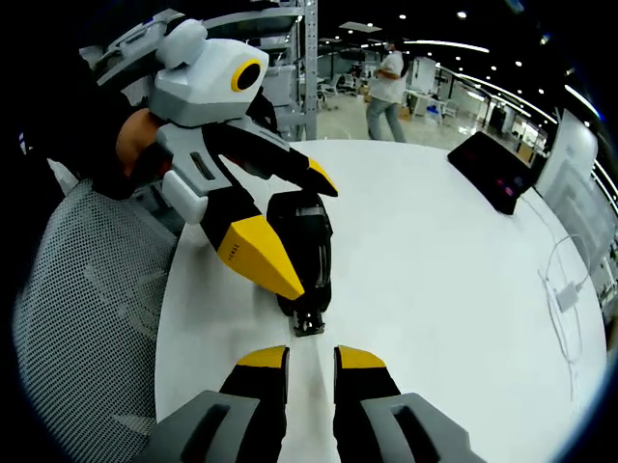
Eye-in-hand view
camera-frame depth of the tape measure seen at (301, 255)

About 141 mm.

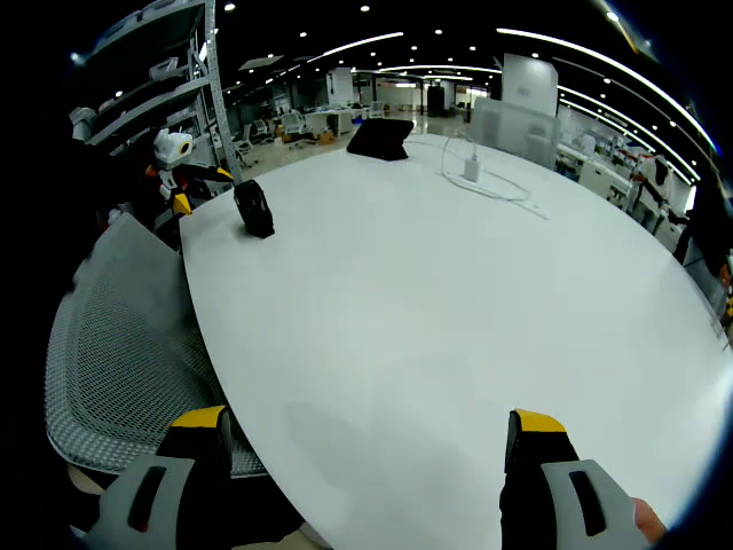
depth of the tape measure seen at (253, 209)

About 361 mm.

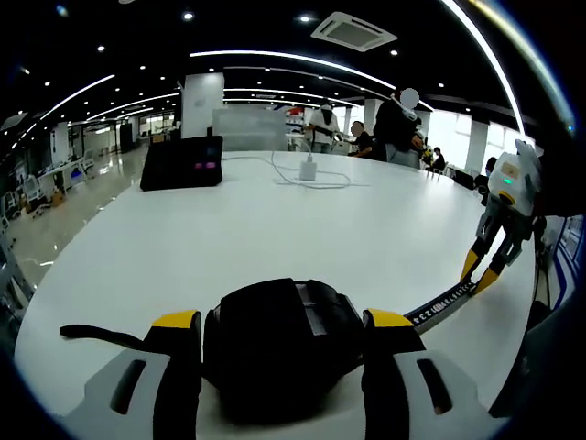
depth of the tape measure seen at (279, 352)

About 59 mm.

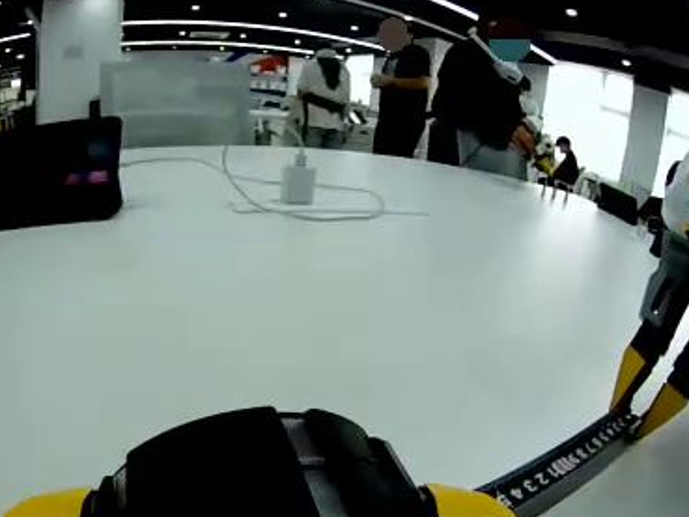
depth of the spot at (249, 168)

About 772 mm.

